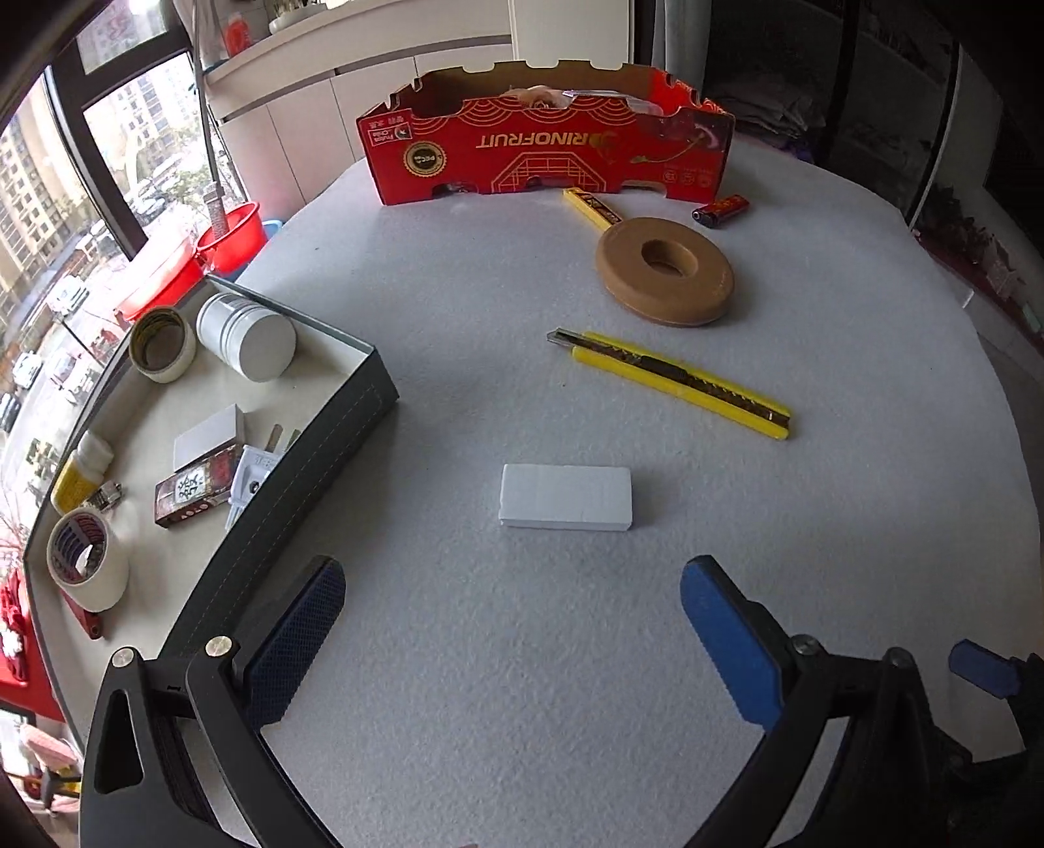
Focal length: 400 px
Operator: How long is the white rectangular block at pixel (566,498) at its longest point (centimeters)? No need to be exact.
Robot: approximately 5 cm
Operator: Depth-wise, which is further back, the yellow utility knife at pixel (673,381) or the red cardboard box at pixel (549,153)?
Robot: the red cardboard box
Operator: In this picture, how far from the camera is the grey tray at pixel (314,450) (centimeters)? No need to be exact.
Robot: approximately 15 cm
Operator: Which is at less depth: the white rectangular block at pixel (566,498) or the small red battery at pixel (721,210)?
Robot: the white rectangular block
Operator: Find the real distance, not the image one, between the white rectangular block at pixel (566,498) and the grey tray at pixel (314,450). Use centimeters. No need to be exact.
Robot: approximately 10 cm
